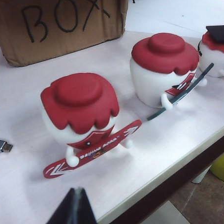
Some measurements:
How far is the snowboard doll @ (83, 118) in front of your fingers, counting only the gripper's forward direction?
The snowboard doll @ (83, 118): 74 mm.

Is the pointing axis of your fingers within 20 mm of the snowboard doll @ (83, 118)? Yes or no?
yes

